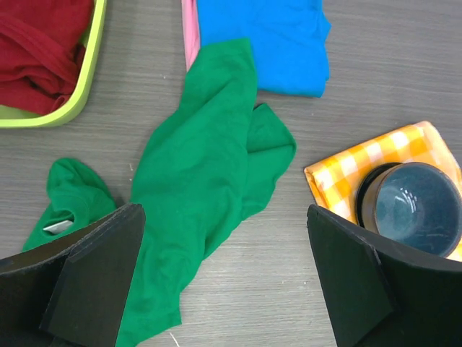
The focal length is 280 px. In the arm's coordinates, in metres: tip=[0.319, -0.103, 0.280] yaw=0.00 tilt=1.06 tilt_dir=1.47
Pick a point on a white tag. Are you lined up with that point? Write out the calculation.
White tag: pixel (63, 225)
Going straight down, the gripper lands at: (198, 219)
Gap right in the image ≈ -0.156 m
Gap up in the image ≈ -0.008 m
Image right, in the arm's axes = (cos(yaw), sin(yaw)) = (cos(0.00), sin(0.00)) = (1.000, 0.000)
Image up, in the arm's axes = (-sin(yaw), cos(yaw)) = (0.000, 1.000)
Move = gap right * image right + gap up * image up = -0.156 * (1.000, 0.000) + (-0.008) * (0.000, 1.000) = (-0.156, -0.008) m
Goal = tip + move = (0.319, -0.103) + (-0.156, -0.008) = (0.163, -0.111) m
Length of the move = sqrt((-0.156)^2 + (-0.008)^2) = 0.156 m
Lined up (within 0.02 m)? 0.156 >= 0.02, so no
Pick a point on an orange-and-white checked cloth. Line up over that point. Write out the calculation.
Orange-and-white checked cloth: pixel (336, 177)
Going straight down, the gripper lands at: (198, 219)
Gap right in the image ≈ 0.206 m
Gap up in the image ≈ 0.061 m
Image right, in the arm's axes = (cos(yaw), sin(yaw)) = (cos(0.00), sin(0.00)) = (1.000, 0.000)
Image up, in the arm's axes = (-sin(yaw), cos(yaw)) = (0.000, 1.000)
Move = gap right * image right + gap up * image up = 0.206 * (1.000, 0.000) + 0.061 * (0.000, 1.000) = (0.206, 0.061) m
Goal = tip + move = (0.319, -0.103) + (0.206, 0.061) = (0.525, -0.042) m
Length of the move = sqrt(0.206^2 + 0.061^2) = 0.215 m
Lined up already (within 0.02 m)? 0.215 >= 0.02, so no
